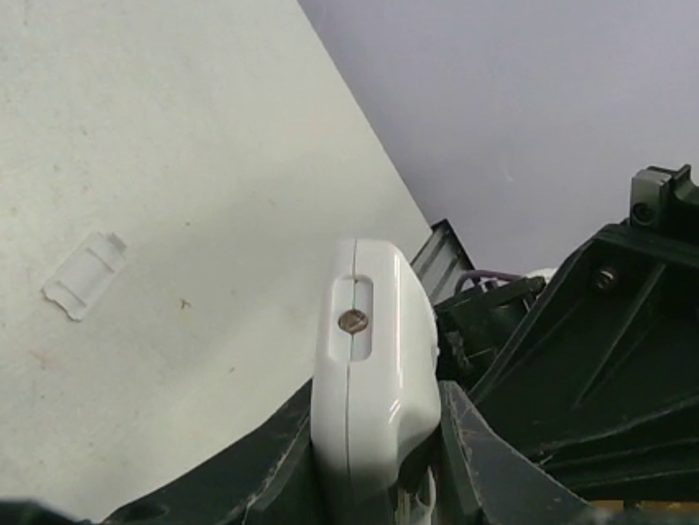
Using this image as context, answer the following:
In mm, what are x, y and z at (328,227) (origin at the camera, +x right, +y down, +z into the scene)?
(-18, -30, 583)

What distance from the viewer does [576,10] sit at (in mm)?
670

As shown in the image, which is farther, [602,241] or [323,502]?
[602,241]

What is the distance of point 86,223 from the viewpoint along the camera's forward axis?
1.215ft

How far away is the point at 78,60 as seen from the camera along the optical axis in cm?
42.1

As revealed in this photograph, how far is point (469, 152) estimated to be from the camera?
2.497ft

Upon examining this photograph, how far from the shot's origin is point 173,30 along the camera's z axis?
1.700 ft

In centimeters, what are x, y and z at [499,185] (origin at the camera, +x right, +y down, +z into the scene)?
(17.8, -9.1, 76.3)

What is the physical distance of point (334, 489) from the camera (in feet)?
0.34

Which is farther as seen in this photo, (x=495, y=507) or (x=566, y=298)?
(x=566, y=298)

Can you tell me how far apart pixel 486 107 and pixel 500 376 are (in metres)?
0.62

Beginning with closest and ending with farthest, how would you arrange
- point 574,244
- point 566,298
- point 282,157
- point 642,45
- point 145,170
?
1. point 566,298
2. point 145,170
3. point 282,157
4. point 642,45
5. point 574,244

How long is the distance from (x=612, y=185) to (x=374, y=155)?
27.2 cm

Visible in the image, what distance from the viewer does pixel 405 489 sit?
0.11 metres

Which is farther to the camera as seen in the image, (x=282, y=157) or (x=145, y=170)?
(x=282, y=157)

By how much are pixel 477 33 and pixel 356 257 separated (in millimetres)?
659

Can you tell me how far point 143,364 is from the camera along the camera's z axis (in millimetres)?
359

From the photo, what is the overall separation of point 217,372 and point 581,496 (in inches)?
11.24

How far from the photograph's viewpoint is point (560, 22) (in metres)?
0.68

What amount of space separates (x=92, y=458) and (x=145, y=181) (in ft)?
0.59

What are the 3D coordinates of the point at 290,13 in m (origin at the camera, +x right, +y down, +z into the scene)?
(-0.060, -0.259, 0.707)

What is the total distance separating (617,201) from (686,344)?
0.62 metres

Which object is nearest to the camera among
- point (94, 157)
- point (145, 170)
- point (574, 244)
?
point (94, 157)
